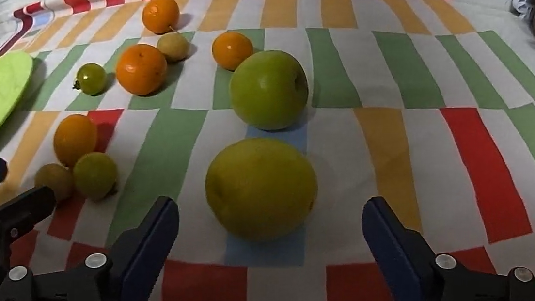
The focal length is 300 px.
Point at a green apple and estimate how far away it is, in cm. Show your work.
Position in the image: (269, 90)
Endpoints: (268, 50), (268, 130)
Apparent size = 130 - 50 = 80 px
Actual size ≈ 4.7 cm
Distance from the camera = focal length × actual size / apparent size = 300 × 4.7 / 80 = 17.6 cm
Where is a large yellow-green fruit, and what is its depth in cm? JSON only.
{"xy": [262, 189], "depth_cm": 11.6}
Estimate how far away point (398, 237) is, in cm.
8.1
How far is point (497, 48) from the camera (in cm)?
24.4
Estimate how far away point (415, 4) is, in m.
0.337
